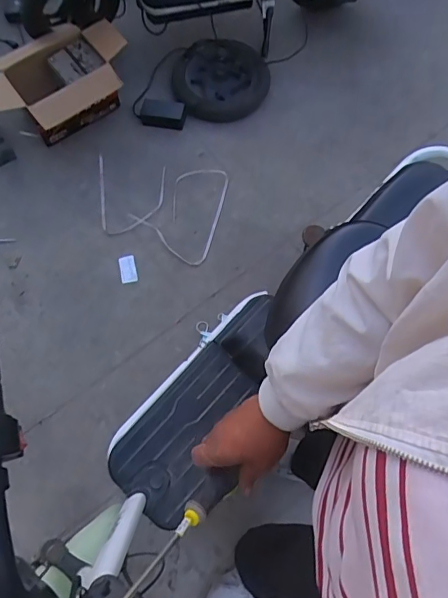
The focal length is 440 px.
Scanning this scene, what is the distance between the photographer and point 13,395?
1276mm

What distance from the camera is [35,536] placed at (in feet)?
3.81

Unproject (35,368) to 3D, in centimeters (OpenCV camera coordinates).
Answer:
(-57.0, 20.8, 131.5)

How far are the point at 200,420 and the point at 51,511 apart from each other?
0.55 metres

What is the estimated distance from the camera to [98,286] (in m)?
1.47

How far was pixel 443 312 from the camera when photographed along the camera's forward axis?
25.5 cm

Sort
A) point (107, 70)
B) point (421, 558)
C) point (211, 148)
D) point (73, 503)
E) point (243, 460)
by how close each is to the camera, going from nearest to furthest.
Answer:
point (421, 558) < point (243, 460) < point (73, 503) < point (107, 70) < point (211, 148)

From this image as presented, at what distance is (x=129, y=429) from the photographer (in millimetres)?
1015

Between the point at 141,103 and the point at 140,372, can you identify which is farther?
the point at 141,103

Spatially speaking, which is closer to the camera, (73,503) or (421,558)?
(421,558)

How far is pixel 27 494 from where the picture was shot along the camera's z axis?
1180 millimetres

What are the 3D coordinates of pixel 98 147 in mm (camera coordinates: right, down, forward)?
(-464, -560, 1590)

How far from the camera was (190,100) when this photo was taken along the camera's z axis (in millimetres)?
1629

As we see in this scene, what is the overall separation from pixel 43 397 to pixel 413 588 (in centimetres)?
126.5

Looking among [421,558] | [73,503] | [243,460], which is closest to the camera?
[421,558]

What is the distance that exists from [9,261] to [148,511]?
3.193 feet

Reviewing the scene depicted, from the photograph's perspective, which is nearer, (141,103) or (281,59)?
(141,103)

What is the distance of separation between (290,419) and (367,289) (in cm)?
15.7

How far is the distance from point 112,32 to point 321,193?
0.92 metres

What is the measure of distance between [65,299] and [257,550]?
0.94m

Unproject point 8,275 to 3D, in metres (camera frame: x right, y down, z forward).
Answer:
(-0.735, -0.080, 1.469)

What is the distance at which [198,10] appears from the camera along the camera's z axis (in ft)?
5.23

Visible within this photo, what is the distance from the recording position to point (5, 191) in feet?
5.03
